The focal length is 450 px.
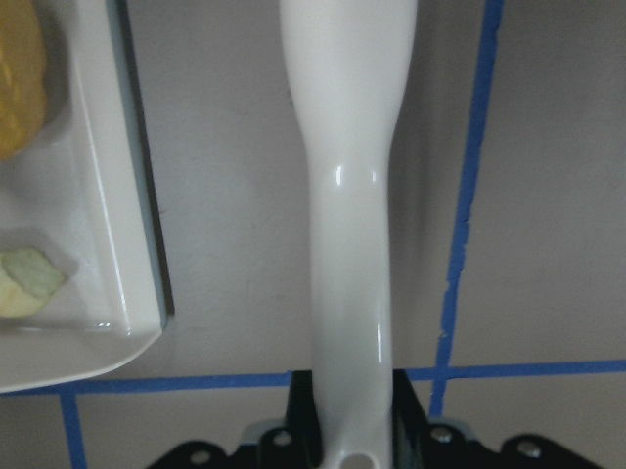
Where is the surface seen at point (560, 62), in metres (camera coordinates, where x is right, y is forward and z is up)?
(0.129, 0.241, 0.091)

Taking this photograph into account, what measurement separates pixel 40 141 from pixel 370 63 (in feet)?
0.612

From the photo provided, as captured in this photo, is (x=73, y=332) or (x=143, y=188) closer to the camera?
(x=143, y=188)

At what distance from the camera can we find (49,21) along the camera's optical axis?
8.28 inches

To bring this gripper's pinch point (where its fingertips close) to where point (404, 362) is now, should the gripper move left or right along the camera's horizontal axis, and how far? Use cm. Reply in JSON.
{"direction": "right", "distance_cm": 4.5}

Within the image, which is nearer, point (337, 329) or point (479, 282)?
point (337, 329)

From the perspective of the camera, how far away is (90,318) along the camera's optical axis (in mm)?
262

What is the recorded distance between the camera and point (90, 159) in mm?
235

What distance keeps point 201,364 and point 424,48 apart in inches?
8.81

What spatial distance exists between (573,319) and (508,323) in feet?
0.146

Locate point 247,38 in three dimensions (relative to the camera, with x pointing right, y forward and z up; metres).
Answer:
(-0.035, 0.223, 0.095)

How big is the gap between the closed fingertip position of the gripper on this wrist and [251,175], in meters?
0.133

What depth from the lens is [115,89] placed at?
22.3cm

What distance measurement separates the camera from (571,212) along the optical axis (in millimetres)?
270

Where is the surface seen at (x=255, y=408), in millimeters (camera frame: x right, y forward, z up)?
(-41, 296, -116)

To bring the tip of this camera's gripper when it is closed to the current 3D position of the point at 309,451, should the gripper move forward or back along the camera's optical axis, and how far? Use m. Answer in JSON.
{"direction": "back", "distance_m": 0.035}

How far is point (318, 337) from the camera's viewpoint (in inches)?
5.52

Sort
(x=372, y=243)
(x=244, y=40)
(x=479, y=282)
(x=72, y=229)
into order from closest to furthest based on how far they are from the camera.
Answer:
(x=372, y=243), (x=244, y=40), (x=72, y=229), (x=479, y=282)

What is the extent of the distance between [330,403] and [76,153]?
0.185 metres

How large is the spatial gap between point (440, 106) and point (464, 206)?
0.059 metres

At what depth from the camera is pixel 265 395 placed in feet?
0.961

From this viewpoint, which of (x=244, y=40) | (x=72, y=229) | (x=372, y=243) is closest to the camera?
(x=372, y=243)

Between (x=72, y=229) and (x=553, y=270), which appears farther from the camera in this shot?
(x=553, y=270)

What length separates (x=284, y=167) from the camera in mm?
246

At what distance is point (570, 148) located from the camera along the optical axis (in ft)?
0.842

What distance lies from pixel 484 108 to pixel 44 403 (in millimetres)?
316

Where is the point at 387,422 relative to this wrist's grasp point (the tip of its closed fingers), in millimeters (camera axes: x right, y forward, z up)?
(10, -22, 2)
